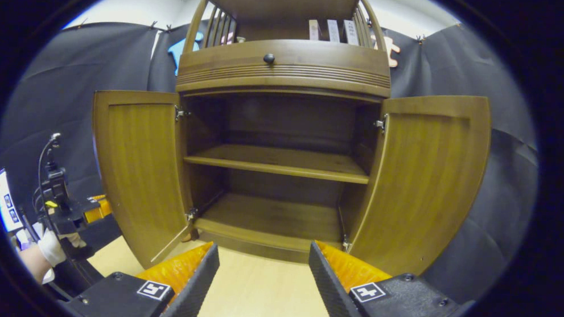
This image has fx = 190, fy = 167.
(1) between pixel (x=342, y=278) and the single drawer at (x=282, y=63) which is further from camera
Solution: Checking pixel (x=342, y=278) against the single drawer at (x=282, y=63), the farther from the camera turns out to be the single drawer at (x=282, y=63).
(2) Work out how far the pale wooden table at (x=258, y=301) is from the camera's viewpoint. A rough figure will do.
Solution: Measured from the camera, the pale wooden table at (x=258, y=301) is 14 in away.
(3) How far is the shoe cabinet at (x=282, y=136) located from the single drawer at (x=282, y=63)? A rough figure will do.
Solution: From the shoe cabinet at (x=282, y=136) to the single drawer at (x=282, y=63) it is 17 in.
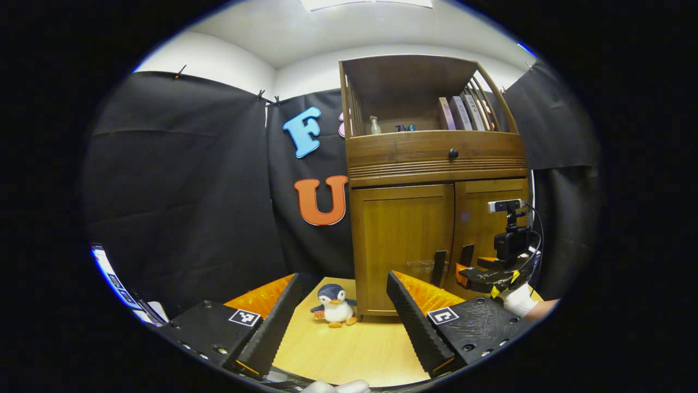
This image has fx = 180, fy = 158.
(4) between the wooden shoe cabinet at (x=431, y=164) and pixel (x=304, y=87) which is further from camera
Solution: Checking the wooden shoe cabinet at (x=431, y=164) against pixel (x=304, y=87), the farther from the camera turns out to be pixel (x=304, y=87).
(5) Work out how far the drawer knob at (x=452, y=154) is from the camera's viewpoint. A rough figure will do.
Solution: Measured from the camera, the drawer knob at (x=452, y=154) is 14 in away.
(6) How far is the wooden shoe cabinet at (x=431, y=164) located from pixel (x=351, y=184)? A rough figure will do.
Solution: From the wooden shoe cabinet at (x=431, y=164) to pixel (x=351, y=184) it is 8 in.
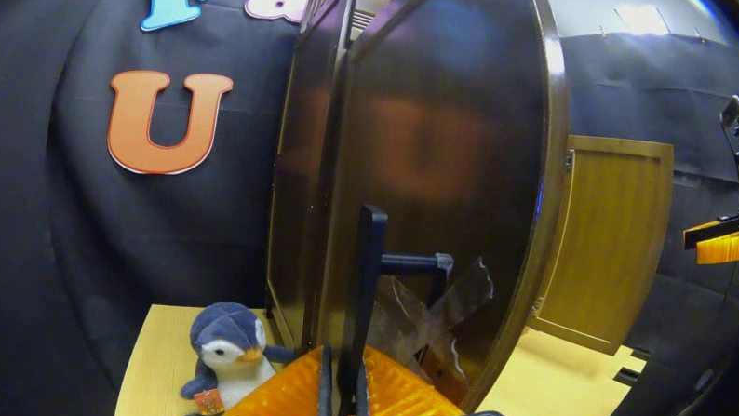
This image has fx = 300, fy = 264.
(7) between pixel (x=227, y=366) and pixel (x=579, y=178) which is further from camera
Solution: Checking pixel (x=227, y=366) against pixel (x=579, y=178), the farther from the camera turns out to be pixel (x=579, y=178).
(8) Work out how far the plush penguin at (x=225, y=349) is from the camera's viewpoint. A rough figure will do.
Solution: Measured from the camera, the plush penguin at (x=225, y=349) is 10 in away.
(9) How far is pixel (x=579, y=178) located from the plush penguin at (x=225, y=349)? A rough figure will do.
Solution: From pixel (x=579, y=178) to the plush penguin at (x=225, y=349) it is 27 in.
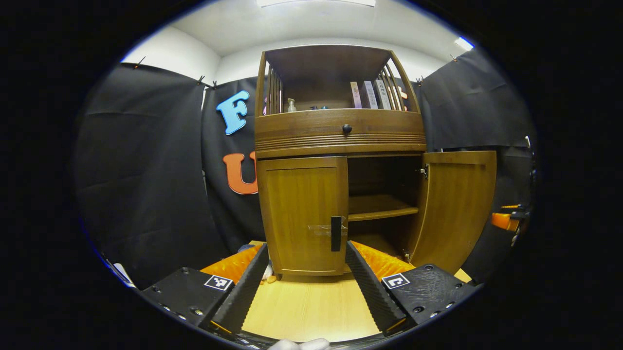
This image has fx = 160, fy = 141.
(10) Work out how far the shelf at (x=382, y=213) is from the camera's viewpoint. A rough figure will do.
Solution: Measured from the camera, the shelf at (x=382, y=213) is 17 in away.
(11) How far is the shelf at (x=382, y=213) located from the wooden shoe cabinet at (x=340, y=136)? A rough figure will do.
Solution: From the shelf at (x=382, y=213) to the wooden shoe cabinet at (x=340, y=136) it is 11 in.
